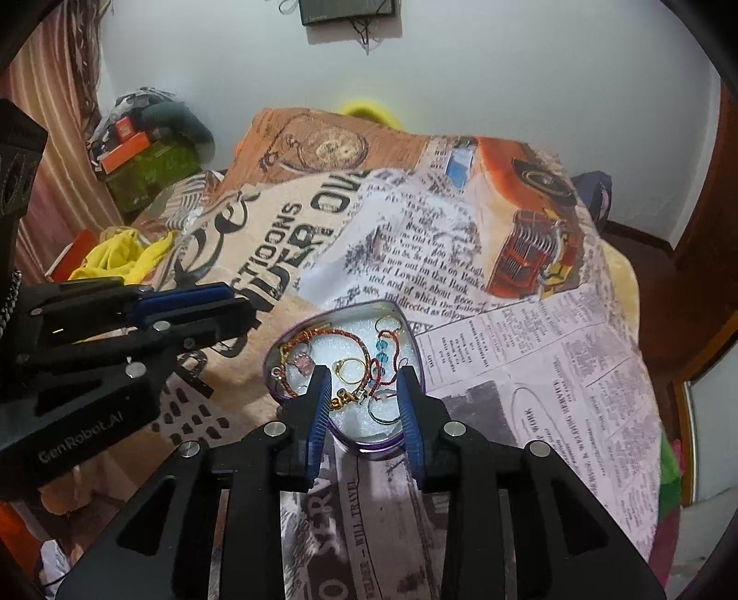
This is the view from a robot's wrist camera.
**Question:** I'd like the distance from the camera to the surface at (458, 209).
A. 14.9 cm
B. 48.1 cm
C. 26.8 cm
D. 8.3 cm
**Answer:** C

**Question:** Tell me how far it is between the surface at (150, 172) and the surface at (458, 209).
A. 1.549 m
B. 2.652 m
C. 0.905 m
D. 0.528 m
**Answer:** A

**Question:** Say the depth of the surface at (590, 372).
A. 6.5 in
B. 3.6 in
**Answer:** A

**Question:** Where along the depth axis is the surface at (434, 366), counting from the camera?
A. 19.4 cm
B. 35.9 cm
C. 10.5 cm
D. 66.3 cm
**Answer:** A

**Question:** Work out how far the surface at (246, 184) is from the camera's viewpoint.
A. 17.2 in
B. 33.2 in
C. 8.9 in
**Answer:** A

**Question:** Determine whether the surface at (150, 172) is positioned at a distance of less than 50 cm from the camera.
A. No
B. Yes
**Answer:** A

